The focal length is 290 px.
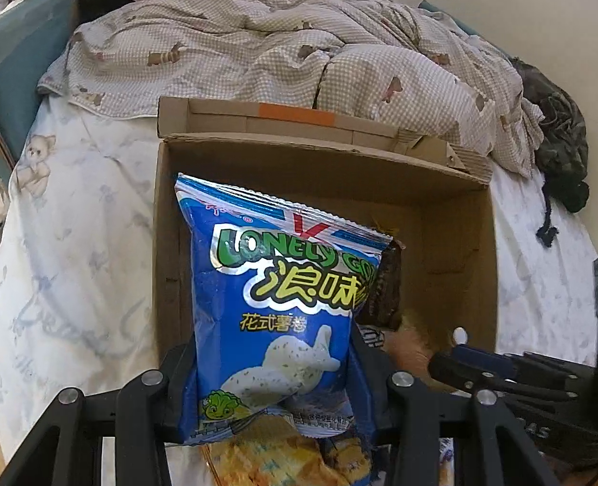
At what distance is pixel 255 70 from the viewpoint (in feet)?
1.371

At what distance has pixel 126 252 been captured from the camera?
0.892 ft

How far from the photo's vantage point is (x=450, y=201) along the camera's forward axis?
29.0 cm

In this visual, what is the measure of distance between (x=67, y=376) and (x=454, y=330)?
39.0 centimetres

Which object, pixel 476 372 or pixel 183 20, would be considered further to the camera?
pixel 183 20

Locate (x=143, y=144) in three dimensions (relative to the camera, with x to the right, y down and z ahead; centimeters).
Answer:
(-21.6, -14.1, 35.7)

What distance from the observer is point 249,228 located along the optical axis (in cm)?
9.2

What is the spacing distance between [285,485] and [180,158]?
0.241m

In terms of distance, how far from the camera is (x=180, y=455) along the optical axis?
0.610 ft

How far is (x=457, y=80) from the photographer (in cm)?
39.9

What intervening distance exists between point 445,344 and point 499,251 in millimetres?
233

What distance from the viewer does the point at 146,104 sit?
15.09 inches

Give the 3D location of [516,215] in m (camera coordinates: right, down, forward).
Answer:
(0.455, -0.059, 0.491)

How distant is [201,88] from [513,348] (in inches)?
24.81

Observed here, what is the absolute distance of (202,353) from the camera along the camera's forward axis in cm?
8.2

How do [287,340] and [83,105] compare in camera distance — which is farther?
[83,105]

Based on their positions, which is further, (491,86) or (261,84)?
(491,86)

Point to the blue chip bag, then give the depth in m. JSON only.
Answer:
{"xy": [275, 295], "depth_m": 0.088}
